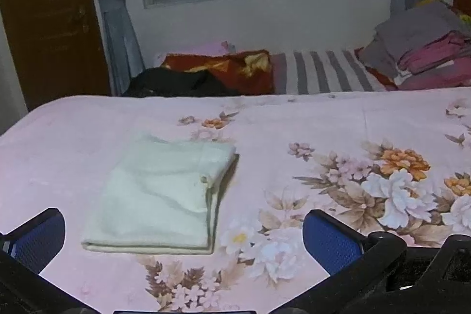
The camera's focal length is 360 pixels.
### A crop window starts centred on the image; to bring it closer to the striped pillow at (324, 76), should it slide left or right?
right

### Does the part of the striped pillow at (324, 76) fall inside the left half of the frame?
no

